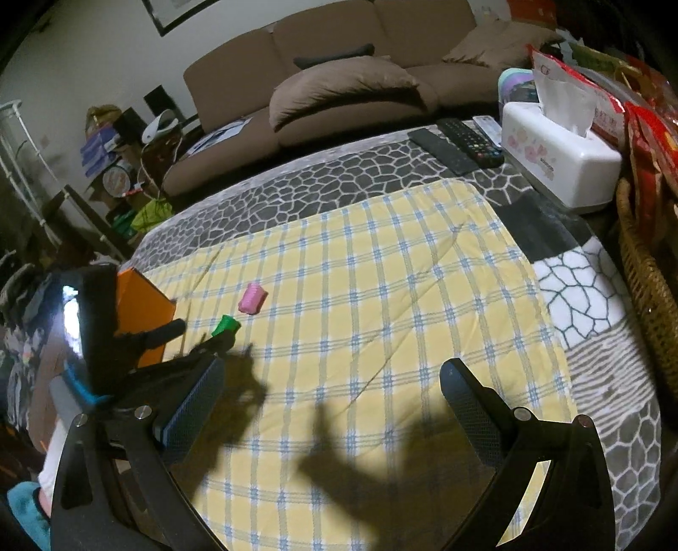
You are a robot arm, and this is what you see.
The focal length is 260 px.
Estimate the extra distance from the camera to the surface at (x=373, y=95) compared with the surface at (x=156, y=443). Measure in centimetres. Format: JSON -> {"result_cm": 64.9}
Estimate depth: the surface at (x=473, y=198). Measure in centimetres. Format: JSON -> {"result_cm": 27.1}
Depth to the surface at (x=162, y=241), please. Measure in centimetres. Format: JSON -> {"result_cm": 50.1}
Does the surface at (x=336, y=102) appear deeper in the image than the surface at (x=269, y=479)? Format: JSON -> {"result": true}
